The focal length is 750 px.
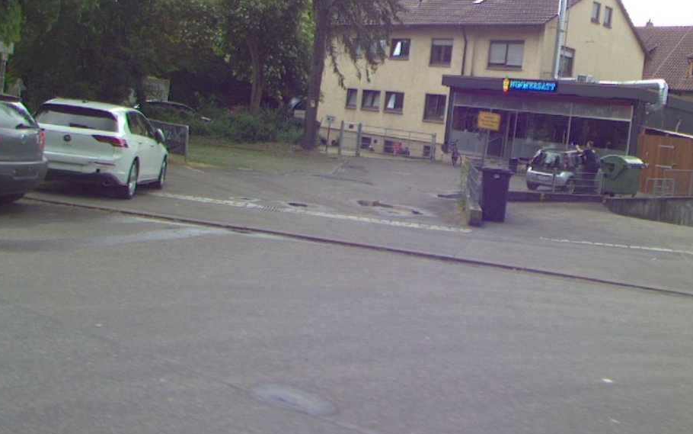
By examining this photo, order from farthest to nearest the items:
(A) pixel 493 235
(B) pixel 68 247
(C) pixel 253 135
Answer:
(C) pixel 253 135 → (A) pixel 493 235 → (B) pixel 68 247

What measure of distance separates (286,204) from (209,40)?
17.8 metres

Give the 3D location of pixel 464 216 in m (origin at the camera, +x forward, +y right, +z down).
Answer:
(15.85, 2.53, -0.01)

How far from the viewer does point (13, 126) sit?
9.94 meters

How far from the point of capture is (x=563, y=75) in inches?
1330

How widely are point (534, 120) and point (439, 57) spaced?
318 inches

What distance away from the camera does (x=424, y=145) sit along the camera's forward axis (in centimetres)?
3831

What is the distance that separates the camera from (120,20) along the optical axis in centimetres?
3319

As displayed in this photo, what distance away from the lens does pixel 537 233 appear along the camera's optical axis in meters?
13.8

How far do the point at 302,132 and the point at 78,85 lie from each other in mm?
8627

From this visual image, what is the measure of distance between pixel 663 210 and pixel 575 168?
339 cm

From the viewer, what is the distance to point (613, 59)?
36.5 m

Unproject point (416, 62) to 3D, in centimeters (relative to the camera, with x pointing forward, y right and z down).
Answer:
(3877, 367, -777)

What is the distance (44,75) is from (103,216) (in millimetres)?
28158

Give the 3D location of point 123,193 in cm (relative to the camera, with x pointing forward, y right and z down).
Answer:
(1232, -343, -38)

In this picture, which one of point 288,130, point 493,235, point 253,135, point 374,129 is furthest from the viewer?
point 374,129

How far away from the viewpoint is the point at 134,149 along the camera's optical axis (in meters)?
12.4

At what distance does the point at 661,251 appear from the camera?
12.6m

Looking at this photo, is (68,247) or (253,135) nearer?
(68,247)

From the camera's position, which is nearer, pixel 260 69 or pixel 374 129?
pixel 260 69

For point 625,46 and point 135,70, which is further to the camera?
point 625,46

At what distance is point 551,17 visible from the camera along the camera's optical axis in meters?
32.4

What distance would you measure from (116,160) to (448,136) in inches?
996
